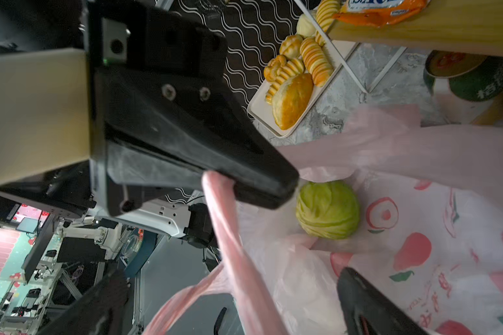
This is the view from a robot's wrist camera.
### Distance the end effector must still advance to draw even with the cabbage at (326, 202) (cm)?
20.7 cm from the fingertips.

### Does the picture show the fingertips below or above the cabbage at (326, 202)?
In the picture, the fingertips are below the cabbage at (326, 202).

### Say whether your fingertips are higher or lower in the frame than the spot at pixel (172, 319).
The fingertips are higher in the frame.

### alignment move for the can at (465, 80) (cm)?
Move the gripper 26.0 cm right and 5.2 cm up.

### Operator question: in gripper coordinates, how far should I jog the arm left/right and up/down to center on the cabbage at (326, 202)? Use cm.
To center the cabbage at (326, 202) on the tool axis, the gripper moves 14.9 cm right and 12.2 cm down.

